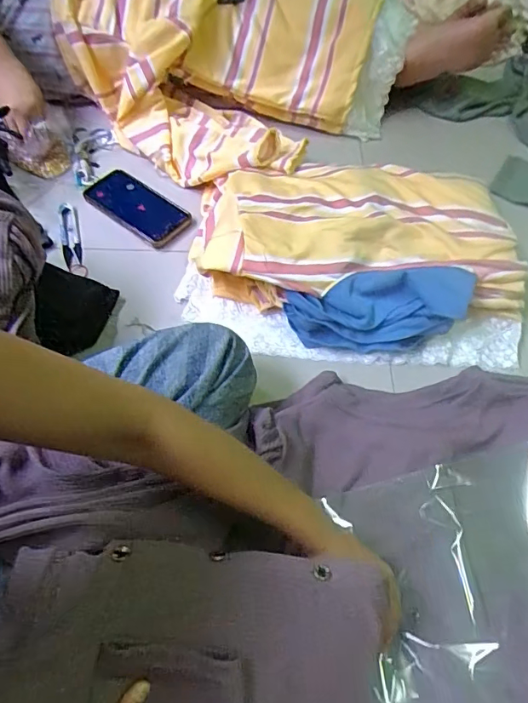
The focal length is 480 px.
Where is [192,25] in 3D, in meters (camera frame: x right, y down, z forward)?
(-0.108, -0.490, 0.728)

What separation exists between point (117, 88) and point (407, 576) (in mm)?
795

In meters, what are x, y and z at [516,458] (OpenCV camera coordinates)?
(0.282, 0.119, 0.542)

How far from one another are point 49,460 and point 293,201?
443 mm

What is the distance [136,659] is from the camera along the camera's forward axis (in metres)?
0.345

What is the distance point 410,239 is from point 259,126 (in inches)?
14.25

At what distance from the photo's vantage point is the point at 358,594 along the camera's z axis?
387 millimetres

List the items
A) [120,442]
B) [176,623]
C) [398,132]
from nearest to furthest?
[120,442] → [176,623] → [398,132]

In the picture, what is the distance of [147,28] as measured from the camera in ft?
2.385

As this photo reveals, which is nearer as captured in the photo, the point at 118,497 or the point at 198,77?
the point at 118,497

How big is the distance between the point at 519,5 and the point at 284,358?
97.1cm

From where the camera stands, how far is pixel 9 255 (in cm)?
46.7

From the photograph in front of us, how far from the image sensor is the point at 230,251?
0.584 metres

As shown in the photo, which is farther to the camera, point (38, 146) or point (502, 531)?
point (38, 146)

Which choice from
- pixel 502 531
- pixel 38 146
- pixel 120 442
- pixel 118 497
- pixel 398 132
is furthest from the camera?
pixel 398 132

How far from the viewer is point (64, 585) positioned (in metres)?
0.364

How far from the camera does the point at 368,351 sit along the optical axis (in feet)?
2.071

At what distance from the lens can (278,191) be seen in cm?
66.4

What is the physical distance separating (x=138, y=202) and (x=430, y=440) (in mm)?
542

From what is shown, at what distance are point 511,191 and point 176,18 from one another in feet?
1.958

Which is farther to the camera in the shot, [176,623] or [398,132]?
[398,132]

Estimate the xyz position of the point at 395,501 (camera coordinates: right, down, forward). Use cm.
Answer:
(14.1, 16.1, 51.9)

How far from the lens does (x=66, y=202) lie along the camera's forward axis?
71.9 cm
